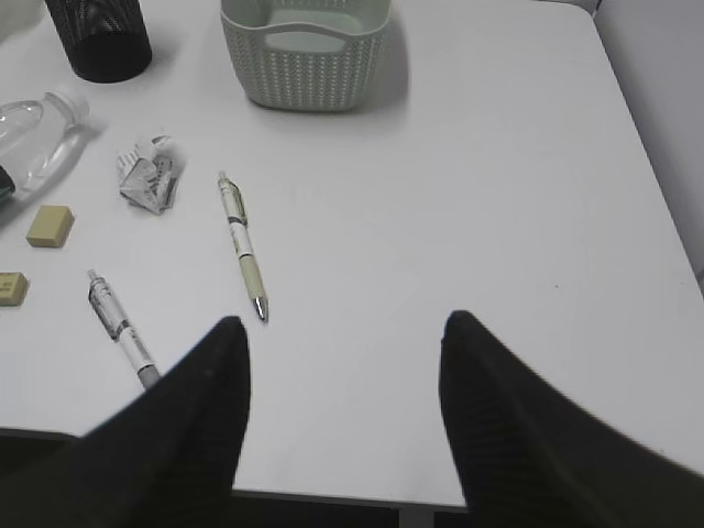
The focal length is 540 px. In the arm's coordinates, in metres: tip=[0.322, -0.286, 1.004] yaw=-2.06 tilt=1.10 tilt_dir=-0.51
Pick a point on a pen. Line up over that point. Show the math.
Pen: pixel (231, 195)
Going straight down, the gripper lands: below the picture
Gap right in the picture ≈ -0.082 m
Gap up in the picture ≈ 0.249 m
Picture right, in the arm's axes = (cos(yaw), sin(yaw)) = (cos(-2.06), sin(-2.06)) = (-0.470, -0.883)
Picture up, in the arm's axes = (-sin(yaw), cos(yaw)) = (0.883, -0.470)
Move = gap right · picture right + gap up · picture up = -0.082 · (-0.470, -0.883) + 0.249 · (0.883, -0.470) = (0.258, -0.045) m
New position = tip + move = (0.322, -0.286) + (0.258, -0.045) = (0.580, -0.331) m
Length of the move = √(0.258² + (-0.045)²) = 0.262 m
Already lined up (within 0.02 m)? 0.262 ≥ 0.02, so no
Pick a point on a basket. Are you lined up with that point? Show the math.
Basket: pixel (301, 54)
Going straight down, the gripper lands: below the picture
Gap right in the picture ≈ -0.027 m
Gap up in the picture ≈ 0.346 m
Picture right, in the arm's axes = (cos(yaw), sin(yaw)) = (cos(-2.06), sin(-2.06)) = (-0.470, -0.883)
Picture up, in the arm's axes = (-sin(yaw), cos(yaw)) = (0.883, -0.470)
Move = gap right · picture right + gap up · picture up = -0.027 · (-0.470, -0.883) + 0.346 · (0.883, -0.470) = (0.318, -0.139) m
New position = tip + move = (0.322, -0.286) + (0.318, -0.139) = (0.640, -0.425) m
Length of the move = √(0.318² + (-0.139)²) = 0.347 m
Lined up (within 0.02 m)? 0.347 ≥ 0.02, so no
